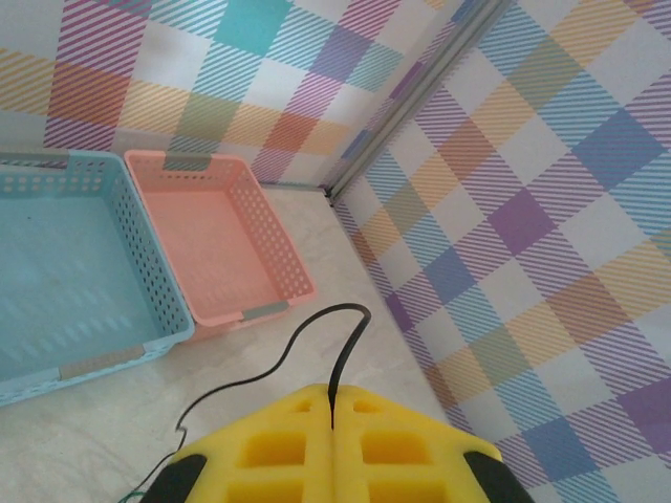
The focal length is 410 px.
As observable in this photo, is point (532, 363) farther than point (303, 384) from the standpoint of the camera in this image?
Yes

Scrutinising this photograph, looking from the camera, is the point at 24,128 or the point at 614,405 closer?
the point at 24,128

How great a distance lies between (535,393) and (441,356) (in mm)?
185

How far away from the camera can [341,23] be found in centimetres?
63.8

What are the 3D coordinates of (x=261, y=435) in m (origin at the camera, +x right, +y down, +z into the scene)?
(-0.012, 0.031, 0.070)

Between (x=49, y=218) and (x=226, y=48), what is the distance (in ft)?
1.11

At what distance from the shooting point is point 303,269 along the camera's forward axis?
655 millimetres

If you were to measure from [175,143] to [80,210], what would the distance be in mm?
191

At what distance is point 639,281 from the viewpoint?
0.60 metres

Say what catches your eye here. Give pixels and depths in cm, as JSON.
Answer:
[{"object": "blue basket", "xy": [136, 241], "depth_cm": 55.8}]

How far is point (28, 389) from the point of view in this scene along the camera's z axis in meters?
0.40

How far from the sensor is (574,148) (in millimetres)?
653

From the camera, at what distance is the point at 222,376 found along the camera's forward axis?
1.842 ft

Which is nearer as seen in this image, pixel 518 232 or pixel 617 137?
pixel 617 137

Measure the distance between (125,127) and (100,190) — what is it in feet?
0.34

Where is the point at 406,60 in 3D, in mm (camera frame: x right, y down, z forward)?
(144, -362, 768)

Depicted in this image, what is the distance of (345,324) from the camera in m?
0.75

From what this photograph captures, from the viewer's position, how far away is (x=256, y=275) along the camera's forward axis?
2.285 ft
